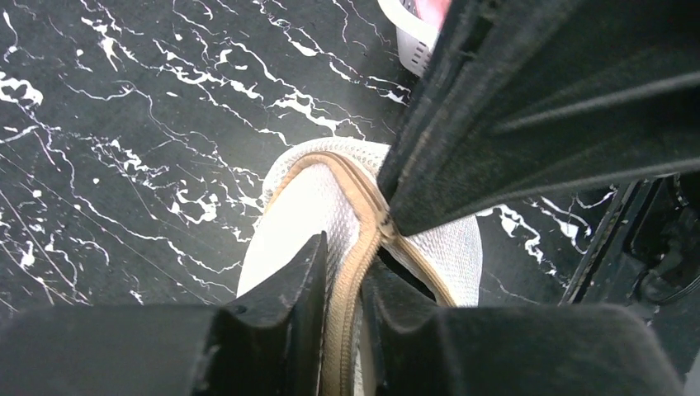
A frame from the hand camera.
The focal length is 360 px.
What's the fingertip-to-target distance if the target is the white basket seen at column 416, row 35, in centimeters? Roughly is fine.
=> ~18 centimeters
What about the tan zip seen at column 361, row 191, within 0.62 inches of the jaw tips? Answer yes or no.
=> no
